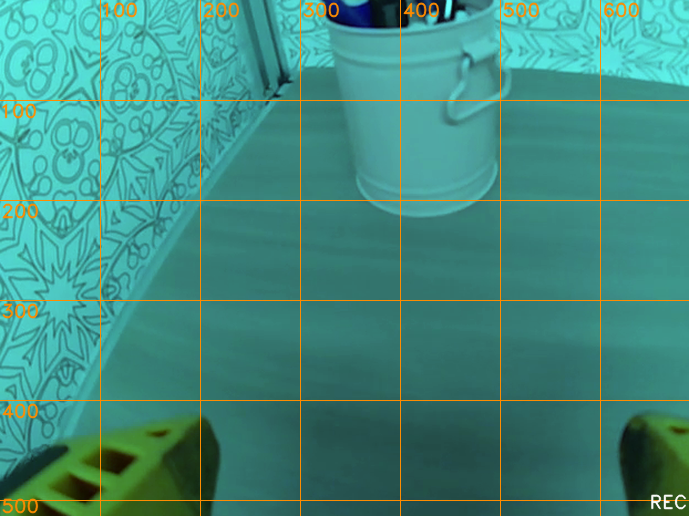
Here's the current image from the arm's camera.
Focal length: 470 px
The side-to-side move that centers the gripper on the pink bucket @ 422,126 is 5 millimetres to the right.
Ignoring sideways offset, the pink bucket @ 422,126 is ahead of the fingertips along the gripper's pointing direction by 171 millimetres.
